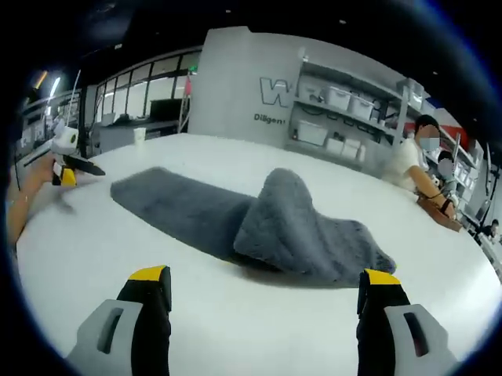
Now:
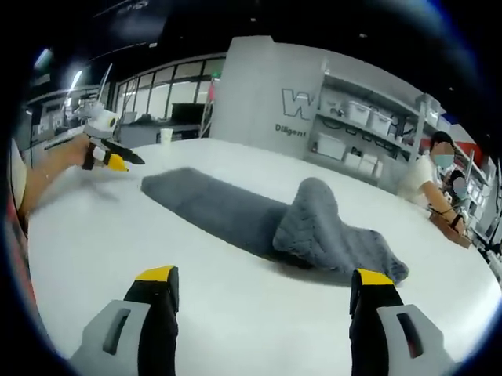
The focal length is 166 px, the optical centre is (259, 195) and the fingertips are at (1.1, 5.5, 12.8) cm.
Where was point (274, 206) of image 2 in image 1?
[242, 201]
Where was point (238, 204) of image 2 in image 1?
[204, 202]
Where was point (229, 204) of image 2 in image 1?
[195, 203]
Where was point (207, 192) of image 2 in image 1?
[175, 192]
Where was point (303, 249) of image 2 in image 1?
[267, 253]
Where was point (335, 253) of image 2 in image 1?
[308, 253]
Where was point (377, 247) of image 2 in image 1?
[360, 241]
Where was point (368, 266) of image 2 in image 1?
[349, 264]
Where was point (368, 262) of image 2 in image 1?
[349, 260]
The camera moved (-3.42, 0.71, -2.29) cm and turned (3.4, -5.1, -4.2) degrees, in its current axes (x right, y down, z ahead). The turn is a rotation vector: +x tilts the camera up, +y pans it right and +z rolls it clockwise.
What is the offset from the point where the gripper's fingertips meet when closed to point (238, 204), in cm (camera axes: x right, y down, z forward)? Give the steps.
Match in image 1: (204, 202)
Lens distortion: too large to triangulate
Depth ≈ 32.2 cm
Right of the camera = (x − centre x) × depth / focal length = (238 − 259) × 32.2 / 166 = -4.1 cm
Down from the camera = (y − centre y) × depth / focal length = (204 − 195) × 32.2 / 166 = 1.7 cm
From the fingertips = (right, down, depth) − fingertips = (-4.1, 1.7, 32.2) − (1.1, 5.5, 12.8) = (-5.2, -3.8, 19.4) cm
Between the fingers? no
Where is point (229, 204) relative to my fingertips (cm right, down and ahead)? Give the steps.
Match in image 1: (195, 203)
Lens distortion: too large to triangulate
Depth ≈ 31.7 cm
Right of the camera = (x − centre x) × depth / focal length = (229 − 259) × 31.7 / 166 = -5.7 cm
Down from the camera = (y − centre y) × depth / focal length = (204 − 195) × 31.7 / 166 = 1.7 cm
From the fingertips = (right, down, depth) − fingertips = (-5.7, 1.7, 31.7) − (1.1, 5.5, 12.8) = (-6.8, -3.8, 18.9) cm
Between the fingers? no
